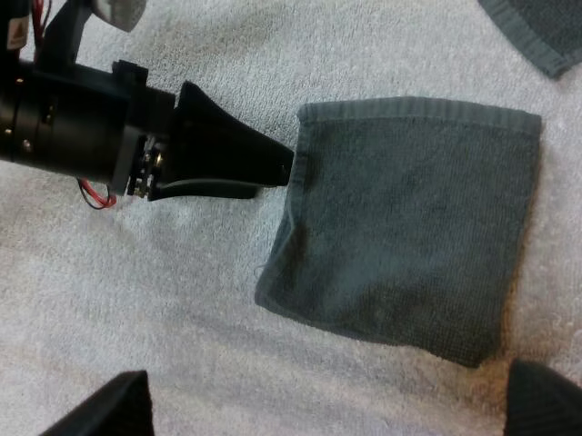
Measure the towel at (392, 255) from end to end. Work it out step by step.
True size ≈ 14.9 cm
Edge pixels: (372, 340), (430, 99)
Size in pixels = √((430 − 372)² + (340 − 99)²) = 248 px
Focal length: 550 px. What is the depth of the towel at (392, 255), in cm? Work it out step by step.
Distance from the camera = focal length × true size / size in pixels = 550 × 14.9 / 248 = 33.0 cm
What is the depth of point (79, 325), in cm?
42.0
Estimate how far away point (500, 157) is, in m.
0.316
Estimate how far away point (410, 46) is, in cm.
37.2
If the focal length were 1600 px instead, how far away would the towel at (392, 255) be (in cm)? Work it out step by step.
Distance from the camera = focal length × true size / size in pixels = 1600 × 14.9 / 248 = 96.1 cm
